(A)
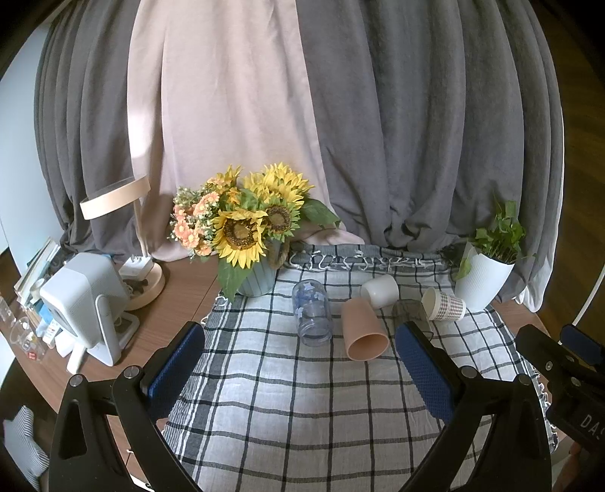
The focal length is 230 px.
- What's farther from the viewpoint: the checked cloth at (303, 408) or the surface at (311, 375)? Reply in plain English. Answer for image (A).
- I'd go with the surface at (311, 375).
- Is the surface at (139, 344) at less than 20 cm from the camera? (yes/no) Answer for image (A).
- No
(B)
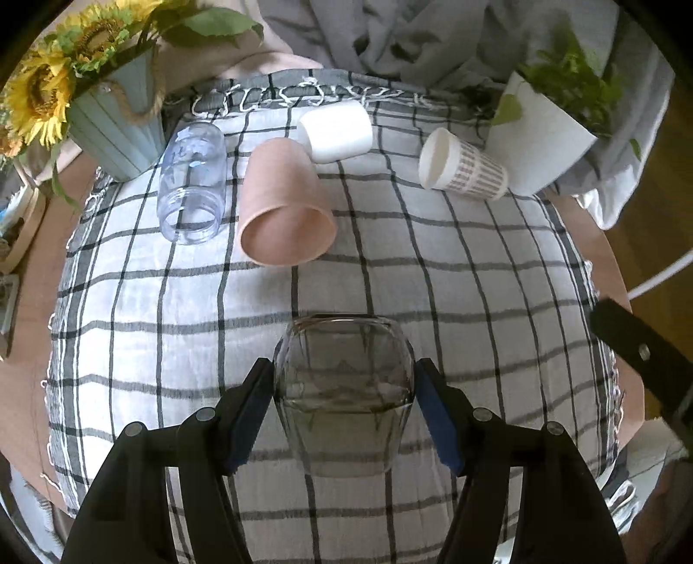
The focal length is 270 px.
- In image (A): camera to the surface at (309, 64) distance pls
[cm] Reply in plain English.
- Its depth is about 31.7 cm.
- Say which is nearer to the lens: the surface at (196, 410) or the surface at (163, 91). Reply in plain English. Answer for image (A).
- That's the surface at (196, 410).
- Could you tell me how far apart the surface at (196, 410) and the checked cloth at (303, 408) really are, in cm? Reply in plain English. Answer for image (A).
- That's roughly 14.7 cm.
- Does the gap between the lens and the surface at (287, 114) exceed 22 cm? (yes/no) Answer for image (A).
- Yes
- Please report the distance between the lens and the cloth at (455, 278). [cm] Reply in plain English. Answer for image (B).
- 23.6 cm or so.
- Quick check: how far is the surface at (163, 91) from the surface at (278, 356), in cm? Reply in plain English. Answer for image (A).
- My estimate is 53.0 cm.
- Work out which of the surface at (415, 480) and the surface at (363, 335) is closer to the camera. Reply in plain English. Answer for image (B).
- Looks like the surface at (363, 335).
